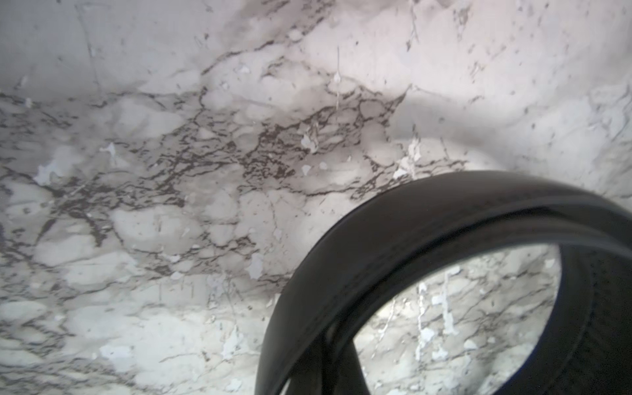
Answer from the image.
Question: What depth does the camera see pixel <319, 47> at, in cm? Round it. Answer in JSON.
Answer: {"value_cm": 11}

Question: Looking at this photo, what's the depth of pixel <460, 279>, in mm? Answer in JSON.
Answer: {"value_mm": 130}

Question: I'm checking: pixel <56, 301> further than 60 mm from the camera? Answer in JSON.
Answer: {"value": true}

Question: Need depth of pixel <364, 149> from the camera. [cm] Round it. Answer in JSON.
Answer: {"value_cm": 12}

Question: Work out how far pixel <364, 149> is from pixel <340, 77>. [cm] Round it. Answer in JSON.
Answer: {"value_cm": 4}

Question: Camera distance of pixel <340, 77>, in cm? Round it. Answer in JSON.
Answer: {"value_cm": 11}

